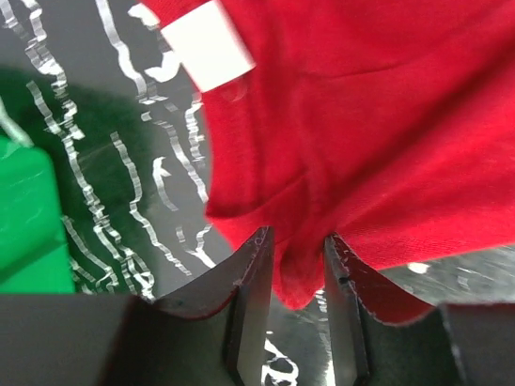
Distance from the claw tips to the small white label seen at x=203, y=38 is estimated at 85 millimetres.
The lateral correction needed for the red cloth seen at x=414, y=115 is to the right.
From the look of it, the red cloth seen at x=414, y=115 is 125 millimetres from the camera.
